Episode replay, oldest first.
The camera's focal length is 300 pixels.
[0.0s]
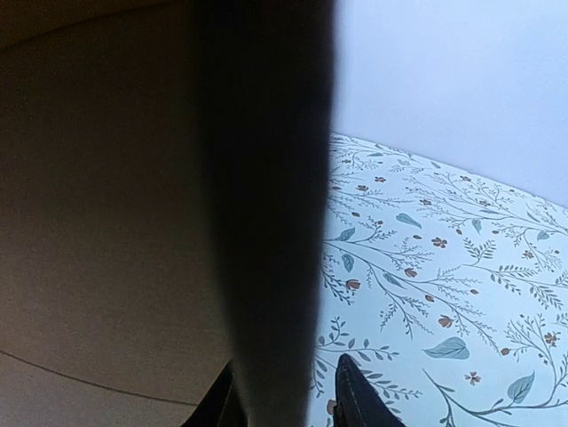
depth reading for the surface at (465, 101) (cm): 39
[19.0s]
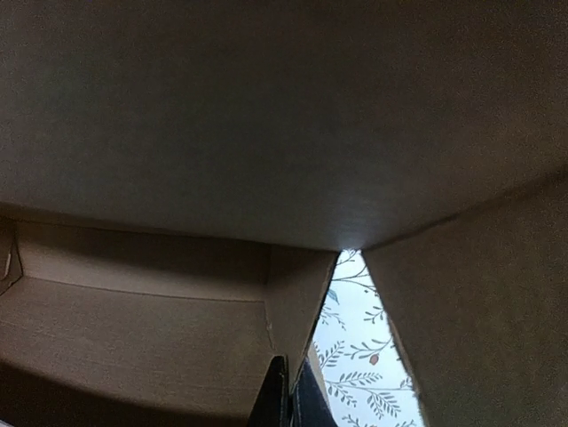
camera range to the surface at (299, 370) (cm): 8
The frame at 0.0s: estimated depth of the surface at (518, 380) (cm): 14
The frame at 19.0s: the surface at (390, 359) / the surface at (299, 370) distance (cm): 19
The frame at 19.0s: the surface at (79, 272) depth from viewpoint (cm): 18
